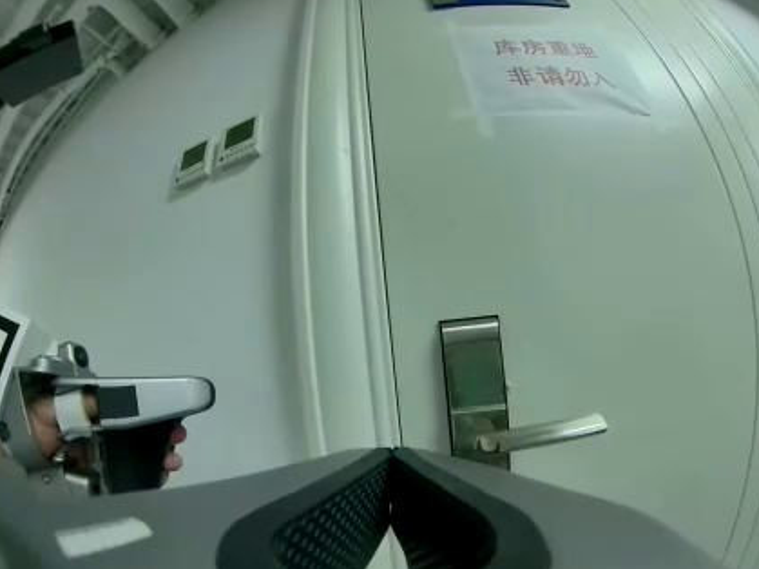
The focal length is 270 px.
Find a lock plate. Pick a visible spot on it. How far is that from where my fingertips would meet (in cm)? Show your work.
Where the fingertips would meet: at (375, 444), depth ≈ 10.7 cm
Lock plate: at (471, 379), depth ≈ 30.3 cm
Ahead = object depth − fingertip depth = 30.3 − 10.7 = 19.6 cm
Right of the fingertips ≈ 9.8 cm
Down from the fingertips ≈ 2.0 cm
Straight-line distance = √(ahead² + right² + down²) = √(19.6² + 9.8² + 2.0²) = 22.0 cm
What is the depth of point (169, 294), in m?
0.41
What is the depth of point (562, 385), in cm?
28.9
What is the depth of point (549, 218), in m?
0.30
